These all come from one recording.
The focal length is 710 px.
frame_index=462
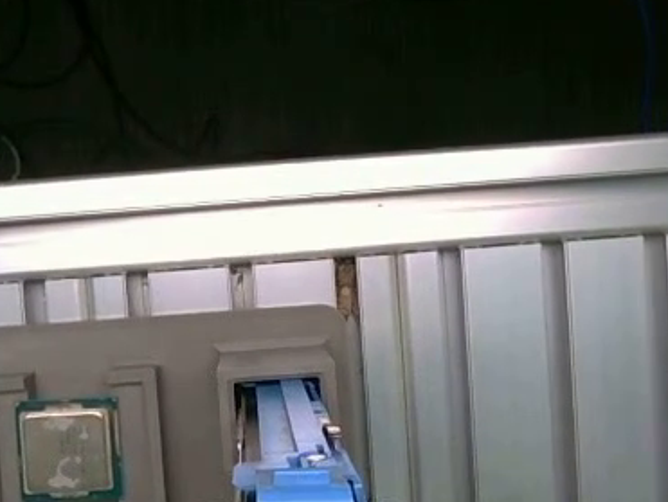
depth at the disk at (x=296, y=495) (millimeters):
120
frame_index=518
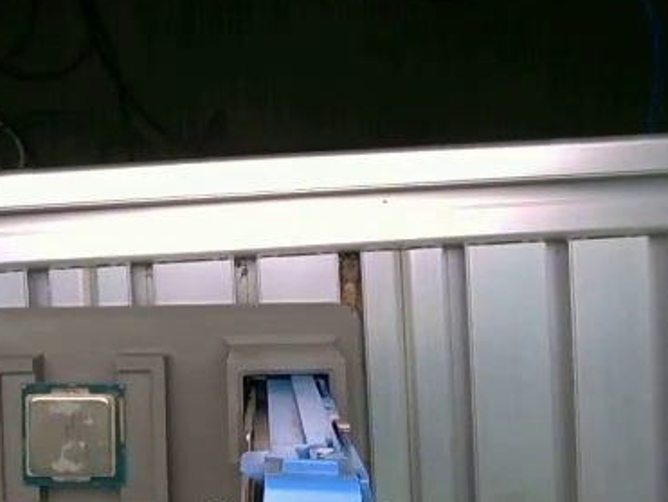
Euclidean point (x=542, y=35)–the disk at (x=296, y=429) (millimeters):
1095
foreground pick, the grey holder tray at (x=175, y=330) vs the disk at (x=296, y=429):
disk
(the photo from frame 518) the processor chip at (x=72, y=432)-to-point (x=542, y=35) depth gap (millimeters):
903
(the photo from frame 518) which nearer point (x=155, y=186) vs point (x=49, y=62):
point (x=155, y=186)
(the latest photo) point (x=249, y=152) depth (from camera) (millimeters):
1106
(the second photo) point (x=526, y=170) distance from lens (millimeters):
281
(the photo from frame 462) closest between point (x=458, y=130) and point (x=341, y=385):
point (x=341, y=385)
